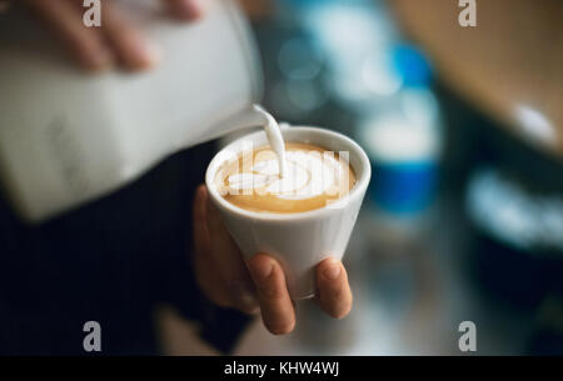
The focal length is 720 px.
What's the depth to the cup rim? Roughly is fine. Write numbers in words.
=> fourteen inches
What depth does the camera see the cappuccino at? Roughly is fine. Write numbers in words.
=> fourteen inches
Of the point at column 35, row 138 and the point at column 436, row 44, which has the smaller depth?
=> the point at column 35, row 138
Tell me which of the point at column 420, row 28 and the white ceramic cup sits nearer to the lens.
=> the white ceramic cup
